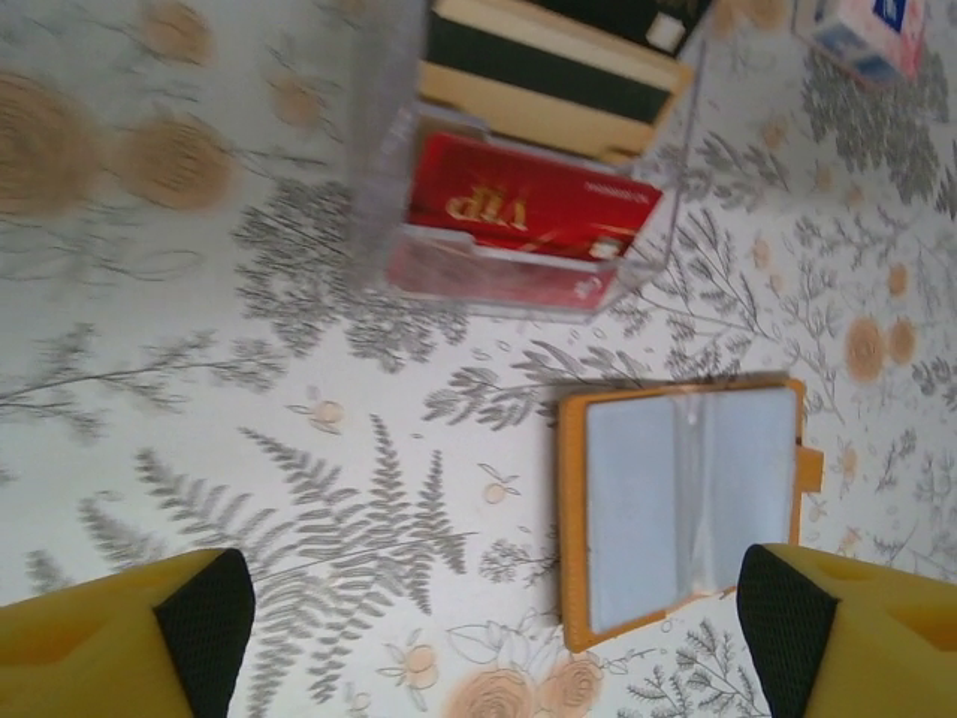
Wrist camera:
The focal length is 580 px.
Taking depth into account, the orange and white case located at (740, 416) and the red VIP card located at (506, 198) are 0.168 m apart.
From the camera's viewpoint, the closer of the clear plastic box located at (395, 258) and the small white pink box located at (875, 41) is the clear plastic box.
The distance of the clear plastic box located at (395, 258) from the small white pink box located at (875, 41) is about 0.291 m.
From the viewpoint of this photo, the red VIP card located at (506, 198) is 0.186 m away.
